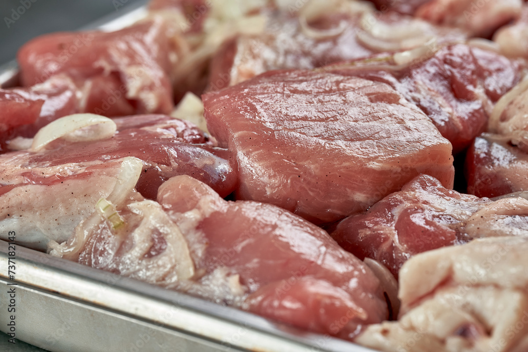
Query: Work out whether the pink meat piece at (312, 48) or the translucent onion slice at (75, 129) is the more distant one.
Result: The pink meat piece
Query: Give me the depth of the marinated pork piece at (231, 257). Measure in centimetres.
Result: 19.9 centimetres
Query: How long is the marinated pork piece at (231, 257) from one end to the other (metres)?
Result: 0.081 metres
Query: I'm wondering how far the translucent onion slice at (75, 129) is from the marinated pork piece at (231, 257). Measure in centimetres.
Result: 7.1 centimetres
